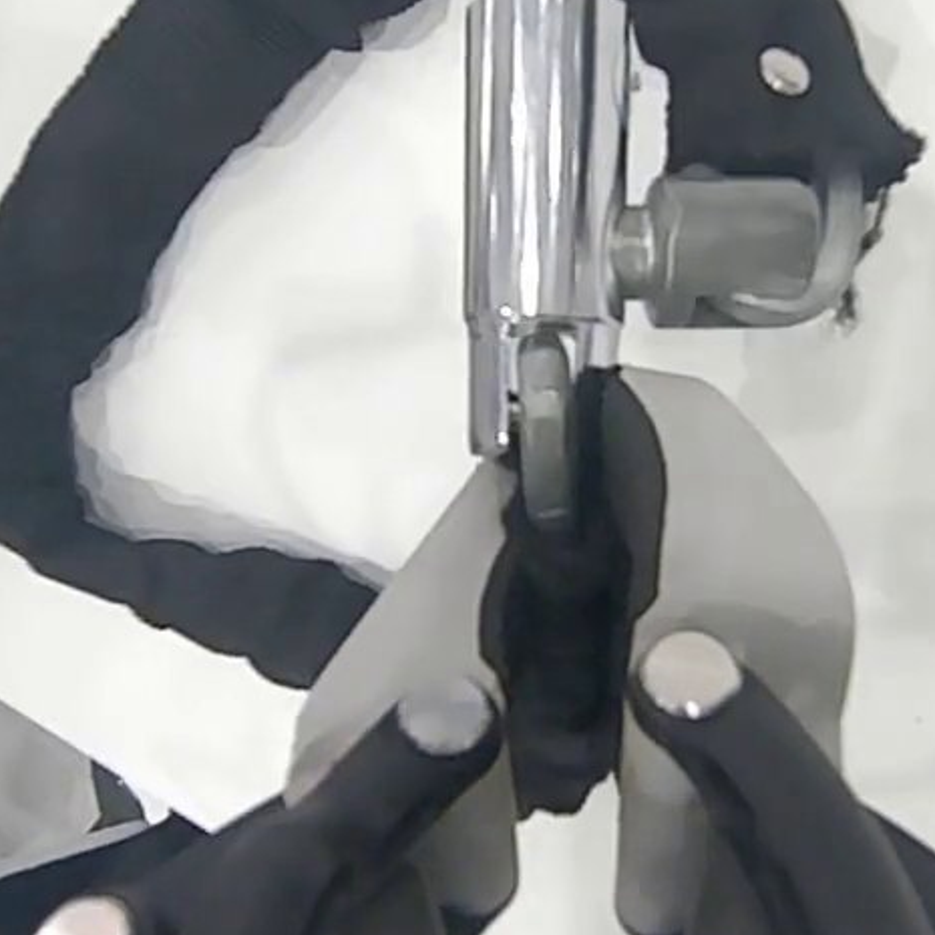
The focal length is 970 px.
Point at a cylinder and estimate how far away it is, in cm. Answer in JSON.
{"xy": [543, 45], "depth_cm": 10.3}
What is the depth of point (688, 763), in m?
0.08
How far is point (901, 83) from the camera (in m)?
0.15
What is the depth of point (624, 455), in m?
0.10
